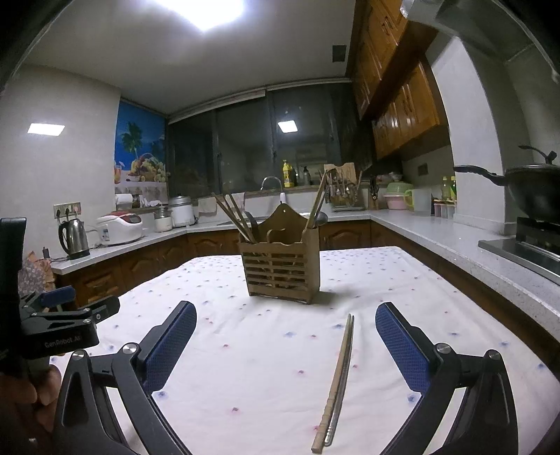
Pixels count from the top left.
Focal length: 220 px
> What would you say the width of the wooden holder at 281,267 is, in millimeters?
156 millimeters wide.
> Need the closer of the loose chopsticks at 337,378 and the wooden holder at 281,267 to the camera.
The loose chopsticks is closest.
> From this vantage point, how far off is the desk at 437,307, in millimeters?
276 millimeters.
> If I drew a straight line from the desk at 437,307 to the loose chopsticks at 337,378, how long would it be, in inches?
Close to 8.4 inches.
